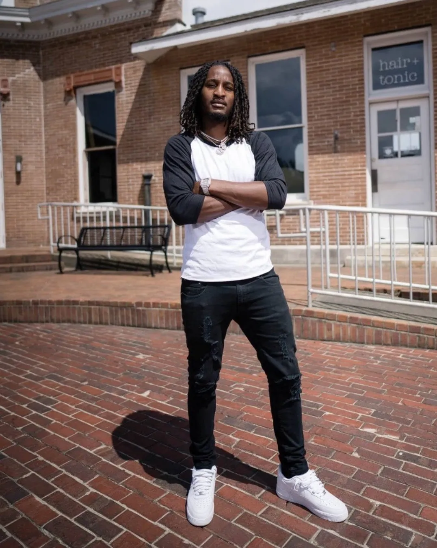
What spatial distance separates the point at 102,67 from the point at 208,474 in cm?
1092

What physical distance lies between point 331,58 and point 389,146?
6.30ft

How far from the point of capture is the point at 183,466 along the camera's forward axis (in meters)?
2.53

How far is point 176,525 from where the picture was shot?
2.03 m

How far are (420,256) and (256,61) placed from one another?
511 centimetres

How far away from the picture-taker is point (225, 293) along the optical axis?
80.2 inches

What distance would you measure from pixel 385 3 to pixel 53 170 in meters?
7.93

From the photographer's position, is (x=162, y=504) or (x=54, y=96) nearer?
(x=162, y=504)

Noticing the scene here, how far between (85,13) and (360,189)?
732 centimetres

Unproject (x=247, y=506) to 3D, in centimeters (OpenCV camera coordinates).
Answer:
(12, 101, 216)

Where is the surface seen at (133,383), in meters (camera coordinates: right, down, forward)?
(-0.65, 0.84, 3.80)

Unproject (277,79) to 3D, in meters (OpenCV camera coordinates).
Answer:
(1.16, -3.80, 9.73)

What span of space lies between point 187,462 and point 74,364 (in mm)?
2091

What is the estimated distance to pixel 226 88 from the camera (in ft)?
6.98

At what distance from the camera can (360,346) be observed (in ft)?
15.7

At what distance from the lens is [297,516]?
207cm

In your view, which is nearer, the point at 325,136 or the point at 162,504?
the point at 162,504

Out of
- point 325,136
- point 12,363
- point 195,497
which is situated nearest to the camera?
point 195,497

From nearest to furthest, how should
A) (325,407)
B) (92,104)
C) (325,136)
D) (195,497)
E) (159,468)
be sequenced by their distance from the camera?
(195,497) < (159,468) < (325,407) < (325,136) < (92,104)

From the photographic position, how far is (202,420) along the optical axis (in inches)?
85.0

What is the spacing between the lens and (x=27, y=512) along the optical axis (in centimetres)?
213

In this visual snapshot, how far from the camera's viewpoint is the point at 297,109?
9.62 m

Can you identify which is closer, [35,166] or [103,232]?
[103,232]
